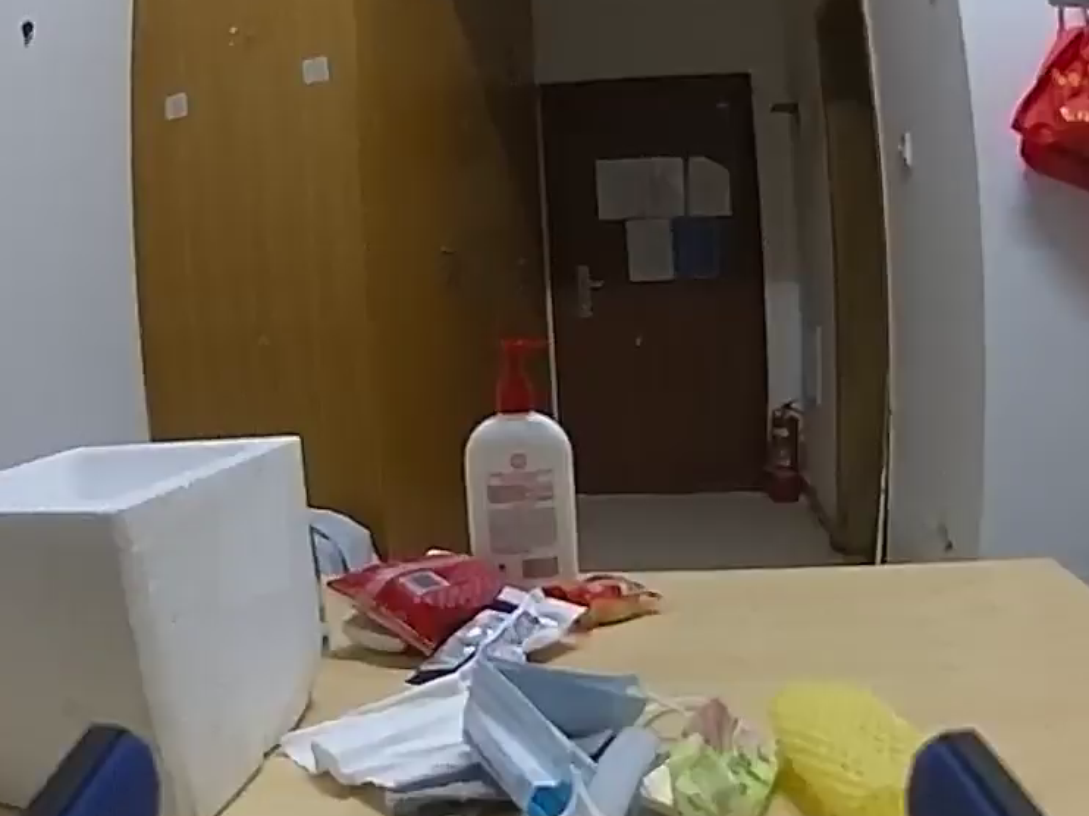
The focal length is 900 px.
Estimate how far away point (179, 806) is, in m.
0.369
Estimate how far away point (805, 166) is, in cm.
364.4
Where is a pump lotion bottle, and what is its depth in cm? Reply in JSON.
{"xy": [515, 460], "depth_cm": 67.2}
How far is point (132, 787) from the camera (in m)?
0.100
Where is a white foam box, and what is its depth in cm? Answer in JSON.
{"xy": [132, 586], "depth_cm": 34.8}
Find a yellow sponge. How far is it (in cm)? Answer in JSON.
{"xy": [841, 737], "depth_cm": 38.3}
